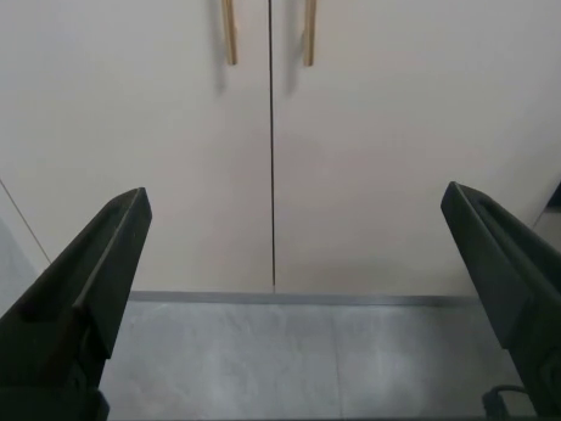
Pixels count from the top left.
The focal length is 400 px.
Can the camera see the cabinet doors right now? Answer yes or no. Yes.
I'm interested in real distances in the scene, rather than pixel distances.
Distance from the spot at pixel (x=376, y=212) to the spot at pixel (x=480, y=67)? The 3D distance between the spot at pixel (x=480, y=67) and the spot at pixel (x=376, y=212) comes to 23.3 centimetres.
